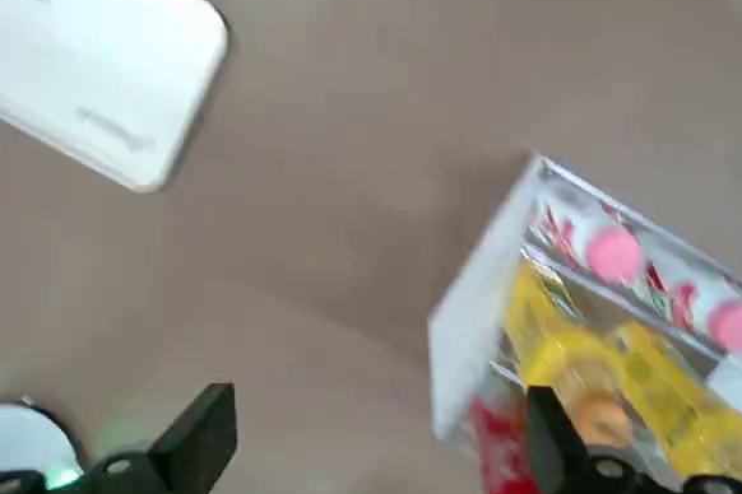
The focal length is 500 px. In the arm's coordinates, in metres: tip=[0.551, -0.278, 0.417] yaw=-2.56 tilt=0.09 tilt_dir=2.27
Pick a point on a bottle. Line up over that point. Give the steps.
Bottle: pixel (574, 219)
Where the gripper would land: (404, 198)
Gap right in the image ≈ 0.149 m
Gap up in the image ≈ 0.000 m
Image right, in the arm's axes = (cos(yaw), sin(yaw)) = (cos(-2.56), sin(-2.56)) = (-0.836, -0.549)
Image up, in the arm's axes = (-sin(yaw), cos(yaw)) = (0.549, -0.836)
Move = gap right × image right + gap up × image up = 0.149 × (-0.836, -0.549) + 0.000 × (0.549, -0.836) = (-0.125, -0.082) m
Goal = tip + move = (0.551, -0.278) + (-0.125, -0.082) = (0.426, -0.360) m
Distance to move = √((-0.125)² + (-0.082)²) = 0.149 m
Lined up already (within 0.02 m)? 0.149 ≥ 0.02, so no
